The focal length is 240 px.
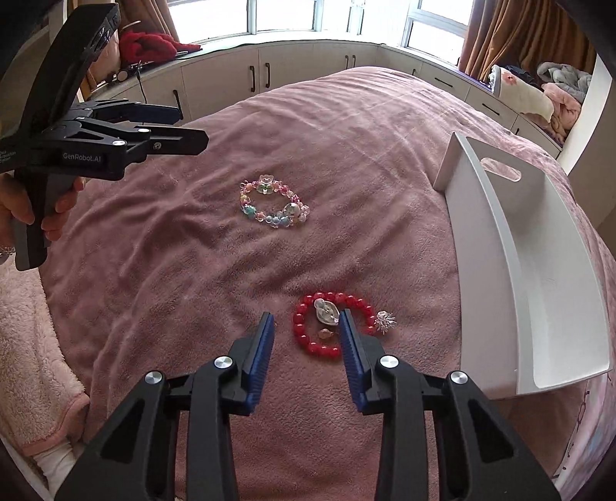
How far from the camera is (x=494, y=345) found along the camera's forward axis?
4.83 inches

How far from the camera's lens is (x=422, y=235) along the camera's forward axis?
0.803 feet

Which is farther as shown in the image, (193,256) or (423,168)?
(423,168)

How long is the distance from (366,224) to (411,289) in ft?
0.274

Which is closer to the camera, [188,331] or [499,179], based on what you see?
[188,331]

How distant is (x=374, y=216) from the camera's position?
253 millimetres

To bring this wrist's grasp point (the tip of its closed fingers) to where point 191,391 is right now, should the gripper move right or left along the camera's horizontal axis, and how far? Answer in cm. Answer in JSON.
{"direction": "left", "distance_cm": 3.7}

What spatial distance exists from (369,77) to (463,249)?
580mm

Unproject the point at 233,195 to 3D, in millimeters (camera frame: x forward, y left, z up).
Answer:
(262, 86, 71)

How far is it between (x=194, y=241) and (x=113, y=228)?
13.6 centimetres

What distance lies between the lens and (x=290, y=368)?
0.173 meters

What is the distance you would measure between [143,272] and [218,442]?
0.229 metres

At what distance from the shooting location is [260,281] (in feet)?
0.694

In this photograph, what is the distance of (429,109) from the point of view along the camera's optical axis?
0.430 meters

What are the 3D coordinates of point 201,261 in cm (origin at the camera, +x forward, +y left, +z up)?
(21.8, 10.4, -0.5)

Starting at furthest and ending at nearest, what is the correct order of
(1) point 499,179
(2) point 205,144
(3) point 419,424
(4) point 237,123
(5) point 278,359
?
1. (4) point 237,123
2. (1) point 499,179
3. (5) point 278,359
4. (2) point 205,144
5. (3) point 419,424

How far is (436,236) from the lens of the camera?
24.4cm

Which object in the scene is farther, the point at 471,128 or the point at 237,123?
the point at 471,128

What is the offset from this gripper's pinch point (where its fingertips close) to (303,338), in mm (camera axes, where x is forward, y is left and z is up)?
(56, 5, -30)

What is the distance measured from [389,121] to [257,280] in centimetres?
37.6

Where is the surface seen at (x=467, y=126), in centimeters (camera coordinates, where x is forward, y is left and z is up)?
(41.8, -39.4, 32.0)

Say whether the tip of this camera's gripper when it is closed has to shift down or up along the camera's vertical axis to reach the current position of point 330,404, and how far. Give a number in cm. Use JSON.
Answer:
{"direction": "down", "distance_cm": 7.8}

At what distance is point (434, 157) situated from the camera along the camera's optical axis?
12.74 inches

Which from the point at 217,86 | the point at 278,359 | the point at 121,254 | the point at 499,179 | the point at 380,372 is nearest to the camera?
the point at 380,372

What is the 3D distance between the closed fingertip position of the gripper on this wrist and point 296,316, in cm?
6.9

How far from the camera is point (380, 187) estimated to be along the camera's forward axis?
27.8cm

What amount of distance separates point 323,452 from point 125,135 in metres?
0.252
